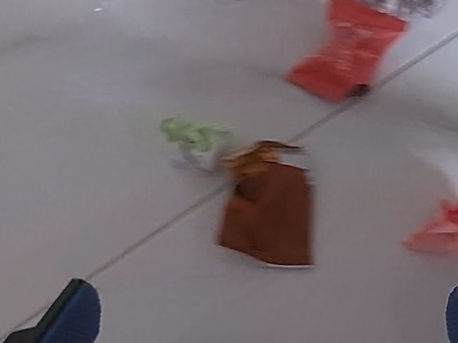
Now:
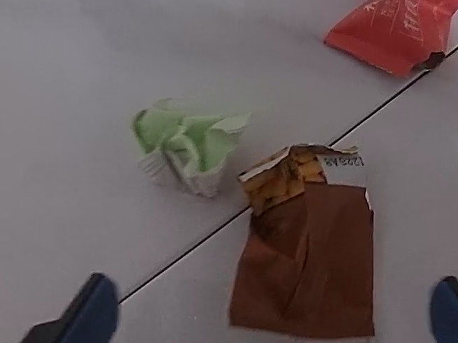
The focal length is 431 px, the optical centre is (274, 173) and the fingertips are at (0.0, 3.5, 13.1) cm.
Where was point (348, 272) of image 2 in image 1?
[294, 222]
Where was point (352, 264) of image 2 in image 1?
[296, 217]
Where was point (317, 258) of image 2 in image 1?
[273, 211]
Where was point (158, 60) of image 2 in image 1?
[175, 88]
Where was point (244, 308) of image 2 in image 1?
[229, 238]
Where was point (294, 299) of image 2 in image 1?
[260, 236]
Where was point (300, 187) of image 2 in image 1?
[264, 166]
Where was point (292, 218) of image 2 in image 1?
[256, 182]
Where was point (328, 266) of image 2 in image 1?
[281, 217]
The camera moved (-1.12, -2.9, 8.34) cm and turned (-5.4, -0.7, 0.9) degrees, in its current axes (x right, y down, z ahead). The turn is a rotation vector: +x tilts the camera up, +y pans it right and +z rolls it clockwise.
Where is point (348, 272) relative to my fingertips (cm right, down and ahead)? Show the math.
In image 1: (294, 222)
Lens distortion: small
With the camera's turn undone = (294, 222) rotated by (5.4, 0.7, -0.9) degrees = (300, 181)
Shift in y = 181 - 272 = -91 px
Pixels from centre = 181 - 173 = 8 px
Depth = (focal length * move down - pixels from centre * move ahead) / shift = (431 * (-2.9) - 8 * 8.34) / (-91) = (-1249.9 - 66.72) / (-91) = -1316.62 / (-91) = 14.5 cm
Right of the camera = (x - centre x) * depth / focal length = (348 - 274) * 14.5 / 431 = 2.5 cm
Down from the camera = (y - centre y) * depth / focal length = (272 - 173) * 14.5 / 431 = 3.3 cm
From the fingertips = (right, down, depth) - fingertips = (2.5, 3.3, 14.5) - (0.0, 3.5, 13.1) = (2.5, -0.2, 1.4) cm
Between the fingers? maybe
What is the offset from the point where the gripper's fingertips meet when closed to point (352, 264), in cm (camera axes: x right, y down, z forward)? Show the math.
In image 1: (296, 217)
Lens distortion: small
With the camera's turn undone = (296, 217) rotated by (5.4, 0.7, -0.9) degrees = (302, 176)
Shift in y = 176 - 264 = -88 px
Pixels from centre = 176 - 173 = 3 px
Depth = (focal length * move down - pixels from centre * move ahead) / shift = (431 * (-2.9) - 3 * 8.34) / (-88) = (-1249.9 - 25.02) / (-88) = -1274.92 / (-88) = 14.5 cm
Right of the camera = (x - centre x) * depth / focal length = (352 - 274) * 14.5 / 431 = 2.6 cm
Down from the camera = (y - centre y) * depth / focal length = (264 - 173) * 14.5 / 431 = 3.1 cm
From the fingertips = (right, down, depth) - fingertips = (2.6, 3.1, 14.5) - (0.0, 3.5, 13.1) = (2.6, -0.4, 1.4) cm
Between the fingers? maybe
